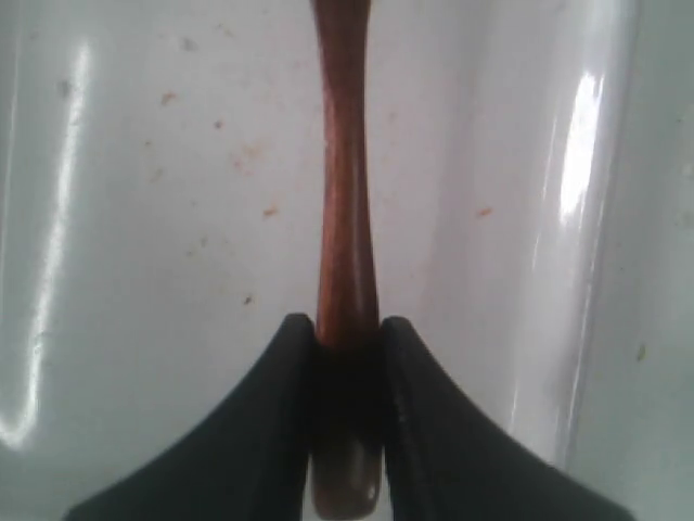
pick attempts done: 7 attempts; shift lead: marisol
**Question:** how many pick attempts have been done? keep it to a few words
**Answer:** 7 attempts

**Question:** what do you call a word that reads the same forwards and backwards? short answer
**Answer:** a palindrome

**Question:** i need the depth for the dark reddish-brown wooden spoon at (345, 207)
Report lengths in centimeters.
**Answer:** 10.6cm.

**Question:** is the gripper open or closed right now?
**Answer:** it's closed around a long, thin handle.

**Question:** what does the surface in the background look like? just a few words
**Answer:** pale, shiny, with scattered brown specks

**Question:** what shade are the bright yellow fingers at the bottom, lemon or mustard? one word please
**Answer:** black

